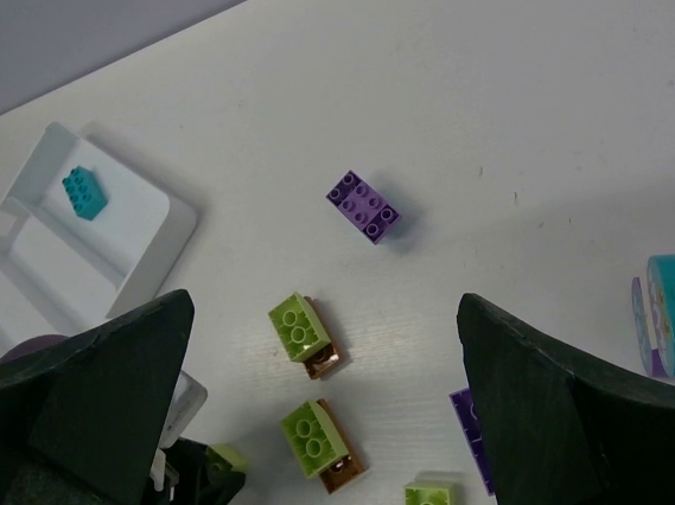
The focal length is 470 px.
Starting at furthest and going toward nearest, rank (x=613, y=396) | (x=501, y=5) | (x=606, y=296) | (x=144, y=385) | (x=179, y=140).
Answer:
(x=179, y=140), (x=501, y=5), (x=606, y=296), (x=144, y=385), (x=613, y=396)

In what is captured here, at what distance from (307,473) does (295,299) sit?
0.435 feet

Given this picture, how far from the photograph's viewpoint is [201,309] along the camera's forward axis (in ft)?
1.507

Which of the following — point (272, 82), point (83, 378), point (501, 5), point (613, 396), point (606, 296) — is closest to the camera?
point (613, 396)

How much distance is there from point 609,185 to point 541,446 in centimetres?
31.0

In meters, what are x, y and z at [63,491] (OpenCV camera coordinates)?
(-0.050, 0.044, 0.085)

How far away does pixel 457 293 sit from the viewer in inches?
14.30

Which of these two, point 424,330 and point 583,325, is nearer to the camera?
point 583,325

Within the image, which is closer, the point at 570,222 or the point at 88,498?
the point at 88,498

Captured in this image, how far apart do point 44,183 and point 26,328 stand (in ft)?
0.618

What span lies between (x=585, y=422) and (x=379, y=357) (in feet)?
1.016

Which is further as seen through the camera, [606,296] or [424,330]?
[424,330]

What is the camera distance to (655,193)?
12.78 inches

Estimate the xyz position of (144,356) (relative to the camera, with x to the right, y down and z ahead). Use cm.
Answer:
(-4.9, 2.6, 11.7)

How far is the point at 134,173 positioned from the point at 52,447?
46.3 cm

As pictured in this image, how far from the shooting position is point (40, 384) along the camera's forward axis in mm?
79

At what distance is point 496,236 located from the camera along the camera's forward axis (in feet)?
1.188

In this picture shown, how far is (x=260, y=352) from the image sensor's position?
42.1 centimetres

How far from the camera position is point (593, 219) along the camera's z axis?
0.337 meters

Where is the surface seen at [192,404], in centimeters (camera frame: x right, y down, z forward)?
(-8.4, 8.8, 26.9)

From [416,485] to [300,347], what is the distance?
0.438 feet

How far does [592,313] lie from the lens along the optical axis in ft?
1.057

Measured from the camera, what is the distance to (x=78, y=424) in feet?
0.292
